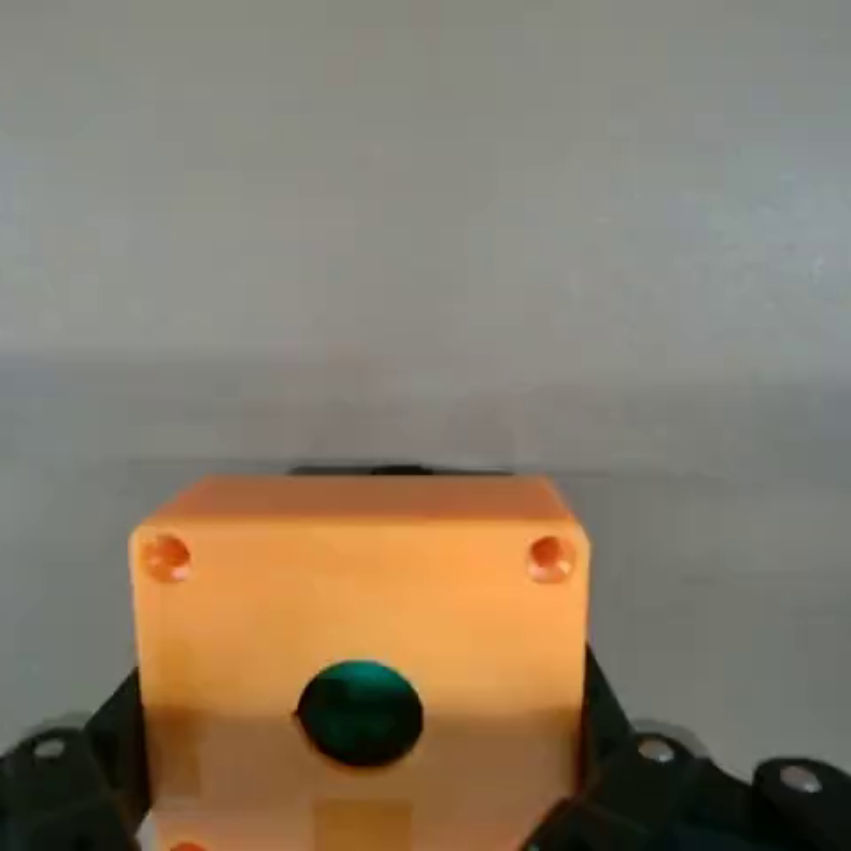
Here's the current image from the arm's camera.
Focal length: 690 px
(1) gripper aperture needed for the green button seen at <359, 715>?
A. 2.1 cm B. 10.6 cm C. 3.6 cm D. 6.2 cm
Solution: A
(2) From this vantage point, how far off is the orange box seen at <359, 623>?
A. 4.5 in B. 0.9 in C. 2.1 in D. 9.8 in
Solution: A
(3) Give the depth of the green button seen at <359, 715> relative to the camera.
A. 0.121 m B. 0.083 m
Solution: A
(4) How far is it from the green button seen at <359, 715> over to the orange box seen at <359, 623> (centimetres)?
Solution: 1.9 cm.
